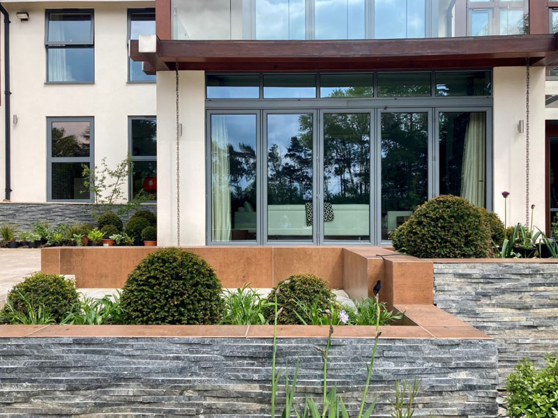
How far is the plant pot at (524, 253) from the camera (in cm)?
487.9
